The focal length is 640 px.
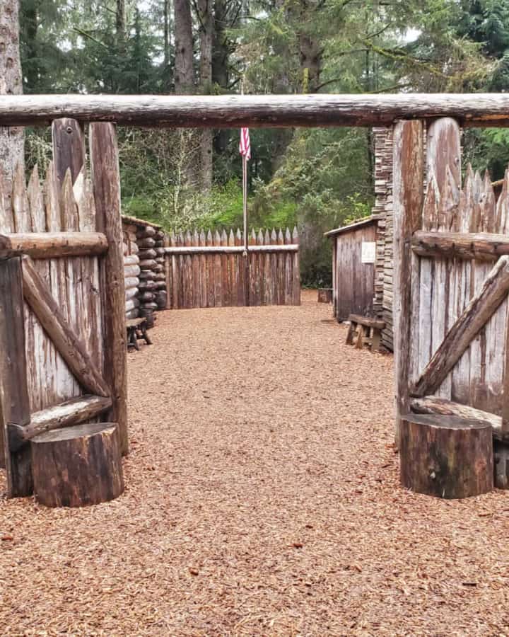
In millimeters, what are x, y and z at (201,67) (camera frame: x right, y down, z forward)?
(-1993, -9484, 24312)

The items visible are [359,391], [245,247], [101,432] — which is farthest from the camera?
[245,247]

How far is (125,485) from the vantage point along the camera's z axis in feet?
15.8

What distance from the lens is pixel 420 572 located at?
341 centimetres

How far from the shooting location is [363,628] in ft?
9.51

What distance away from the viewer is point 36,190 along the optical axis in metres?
4.50

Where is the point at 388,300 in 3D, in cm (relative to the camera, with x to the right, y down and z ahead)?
(225, -30, 1078)

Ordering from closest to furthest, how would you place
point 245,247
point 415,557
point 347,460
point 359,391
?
point 415,557, point 347,460, point 359,391, point 245,247

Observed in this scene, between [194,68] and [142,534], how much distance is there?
1013 inches

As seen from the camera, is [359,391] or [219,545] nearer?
[219,545]

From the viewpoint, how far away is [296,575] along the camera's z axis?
11.1ft

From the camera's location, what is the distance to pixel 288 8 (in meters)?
19.8

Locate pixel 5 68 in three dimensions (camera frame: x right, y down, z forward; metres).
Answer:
(-4.82, -4.83, 12.41)

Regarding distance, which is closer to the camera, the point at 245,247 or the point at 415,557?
the point at 415,557

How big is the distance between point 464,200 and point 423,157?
2.51ft

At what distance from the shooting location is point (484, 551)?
3.63 metres

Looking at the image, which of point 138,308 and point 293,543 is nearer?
point 293,543

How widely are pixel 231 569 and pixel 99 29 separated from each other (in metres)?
30.0

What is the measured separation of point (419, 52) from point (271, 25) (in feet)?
18.5

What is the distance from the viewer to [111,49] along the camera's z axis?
2586cm

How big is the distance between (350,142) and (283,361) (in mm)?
12018

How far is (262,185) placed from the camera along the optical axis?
854 inches

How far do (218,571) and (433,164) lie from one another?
3563 millimetres
